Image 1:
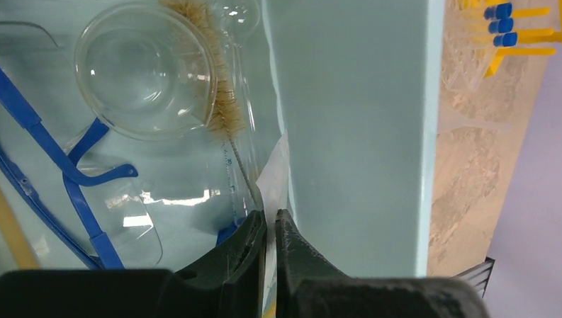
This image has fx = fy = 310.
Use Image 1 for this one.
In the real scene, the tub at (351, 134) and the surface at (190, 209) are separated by 13.2 cm, point to point.
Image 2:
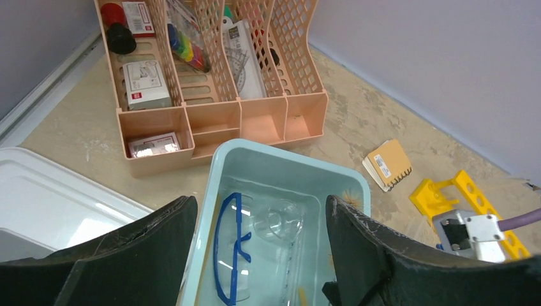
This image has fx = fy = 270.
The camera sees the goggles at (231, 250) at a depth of 41.4 cm.
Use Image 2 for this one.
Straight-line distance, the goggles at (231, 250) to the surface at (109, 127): 26.2 cm.
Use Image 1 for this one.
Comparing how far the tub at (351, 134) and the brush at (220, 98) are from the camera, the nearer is the tub.
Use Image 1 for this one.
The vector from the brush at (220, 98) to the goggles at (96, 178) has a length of 8.4 cm.
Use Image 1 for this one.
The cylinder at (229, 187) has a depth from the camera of 23.3 cm.
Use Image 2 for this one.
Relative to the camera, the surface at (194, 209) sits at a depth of 14.6 cm.
